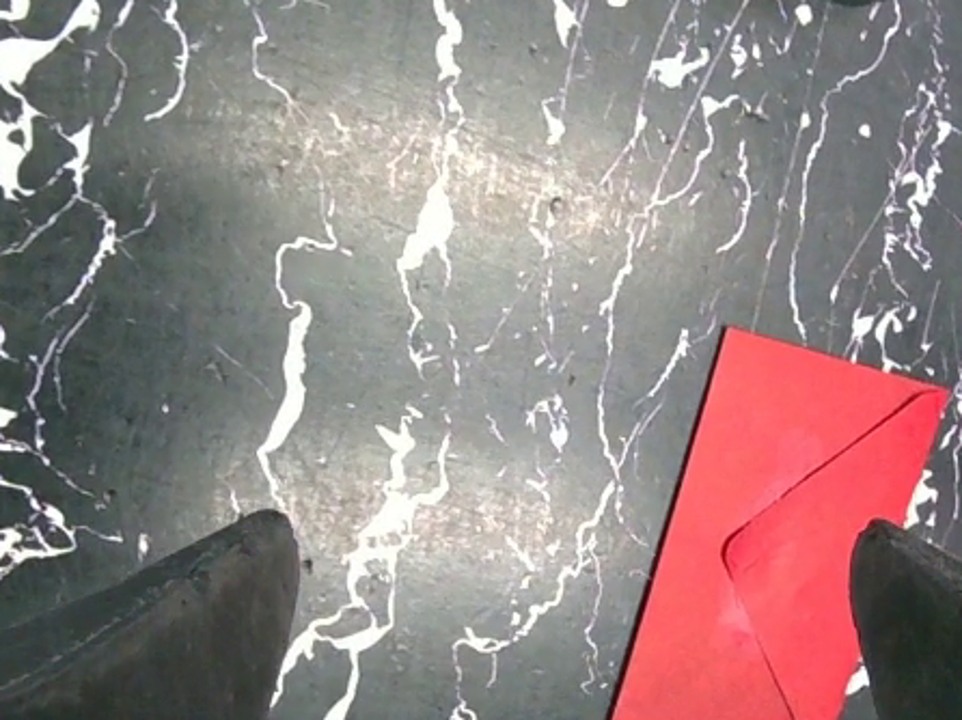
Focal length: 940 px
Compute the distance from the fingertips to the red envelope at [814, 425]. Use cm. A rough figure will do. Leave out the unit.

24

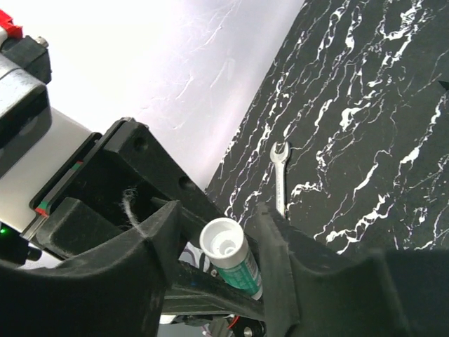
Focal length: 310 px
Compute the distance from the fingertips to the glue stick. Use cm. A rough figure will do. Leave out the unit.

2

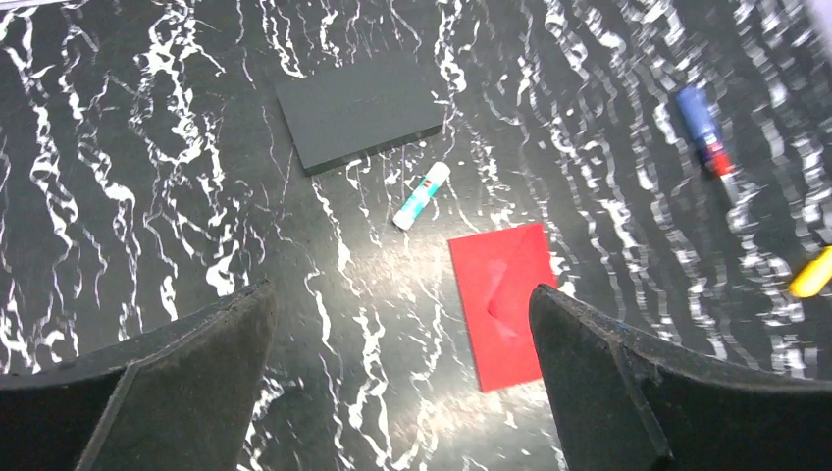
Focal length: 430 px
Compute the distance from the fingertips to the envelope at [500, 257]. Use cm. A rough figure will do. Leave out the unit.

33

